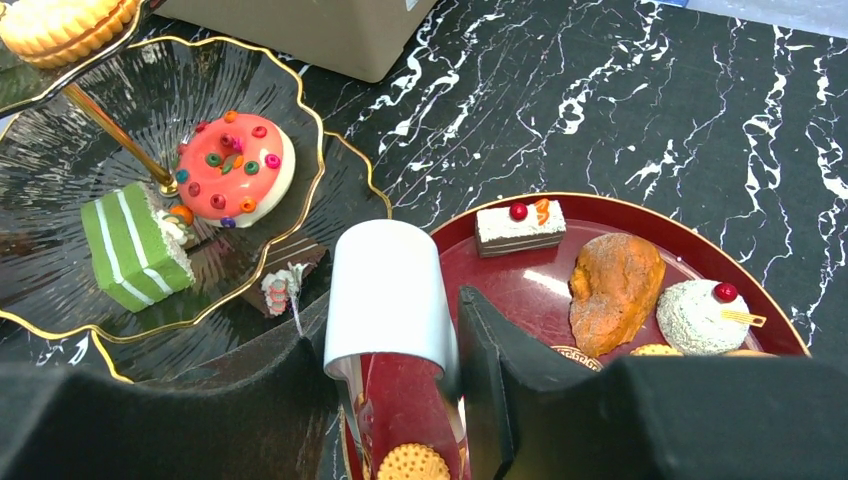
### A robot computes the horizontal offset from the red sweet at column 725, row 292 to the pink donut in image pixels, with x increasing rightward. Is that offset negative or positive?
negative

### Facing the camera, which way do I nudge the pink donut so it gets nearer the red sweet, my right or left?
left

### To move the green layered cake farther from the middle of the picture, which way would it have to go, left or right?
left

